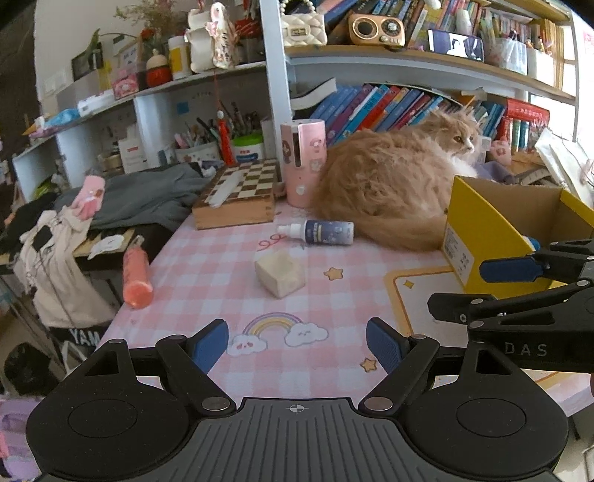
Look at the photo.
- Viewing this photo upside down, on which side of the orange tube does the cream block at (280, 273) appear: right or left?
= left
- If you widened the canvas to add room next to the cream block at (280, 273) on the side away from the ginger-and-white cat, which edge would you extend, left or right?
= left
- To spot the ginger-and-white cat near the beginning of an edge-to-edge sweep of the photo, should the sweep begin at the right or left edge?
= right
- If the arm reached for the image centre instead of the yellow box at (479, 237), which way would it be off from the yellow box at (479, 237), left or right?
= left
- Imagine arms parked at each side of the frame. Which arm, left or right, would need to stretch more to reach the orange tube?
= right
